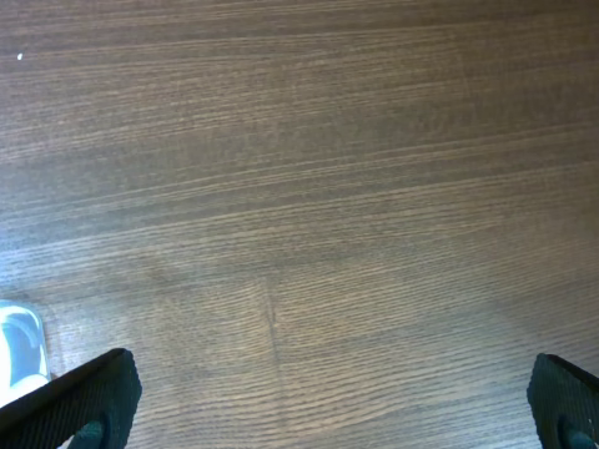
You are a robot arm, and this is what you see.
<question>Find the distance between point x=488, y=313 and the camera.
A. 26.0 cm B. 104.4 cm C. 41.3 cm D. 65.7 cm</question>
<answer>A</answer>
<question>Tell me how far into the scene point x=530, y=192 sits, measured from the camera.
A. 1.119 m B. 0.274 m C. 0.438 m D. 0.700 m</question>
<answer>B</answer>
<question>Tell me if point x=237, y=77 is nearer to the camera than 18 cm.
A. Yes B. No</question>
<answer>B</answer>
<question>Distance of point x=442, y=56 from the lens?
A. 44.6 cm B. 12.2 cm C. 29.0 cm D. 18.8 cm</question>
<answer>C</answer>
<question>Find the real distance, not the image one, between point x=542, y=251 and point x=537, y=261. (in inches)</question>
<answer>0.3 in</answer>
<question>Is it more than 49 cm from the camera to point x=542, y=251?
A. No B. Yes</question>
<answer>A</answer>
